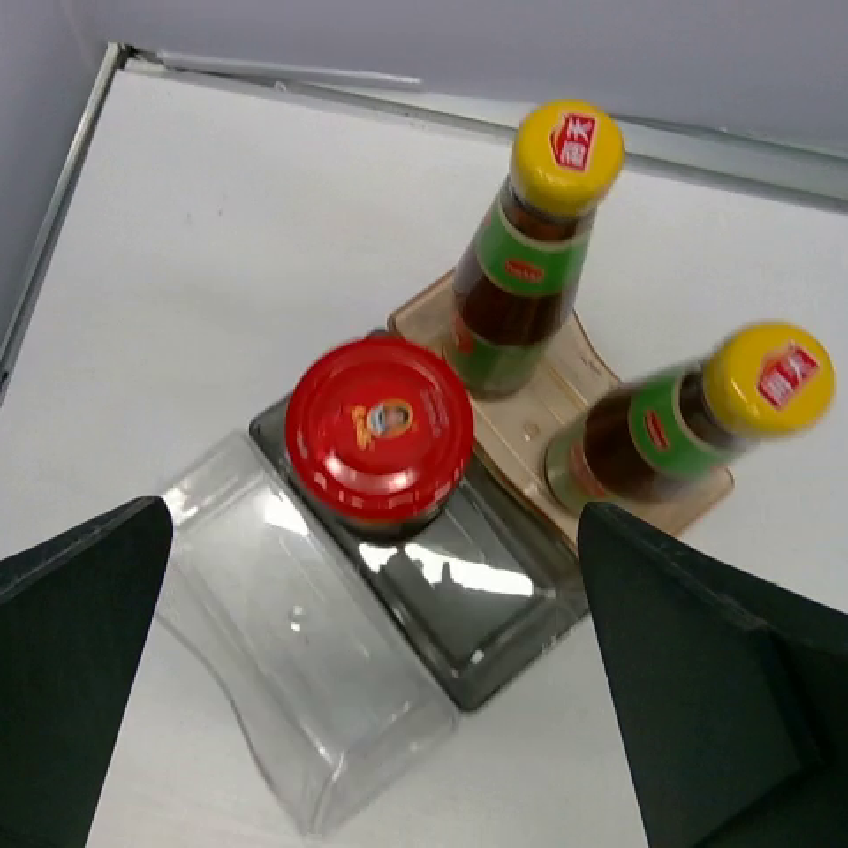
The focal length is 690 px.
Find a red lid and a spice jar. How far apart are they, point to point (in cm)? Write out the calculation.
Red lid: pixel (380, 414), depth ~ 23.6 cm
Spice jar: pixel (675, 424), depth ~ 22.2 cm
Offset in the image plane ~ 9.5 cm
Depth offset = 23.6 - 22.2 = 1.4 cm
Distance = sqrt(offset in the image plane**2 + depth offset**2) = sqrt(9.5**2 + 1.4**2) = 9.6 cm
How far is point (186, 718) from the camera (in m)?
0.347
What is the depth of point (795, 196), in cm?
42.3
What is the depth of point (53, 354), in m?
0.388
